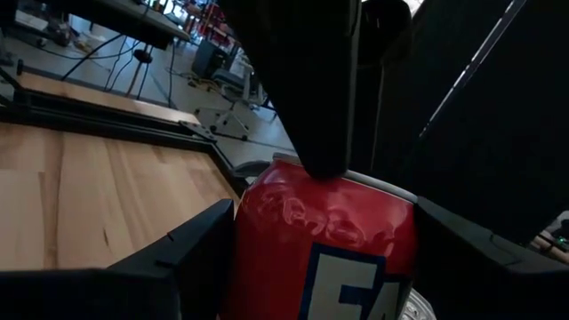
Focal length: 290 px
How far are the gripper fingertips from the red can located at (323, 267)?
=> Around 3.5 cm to the red can located at (323, 267).
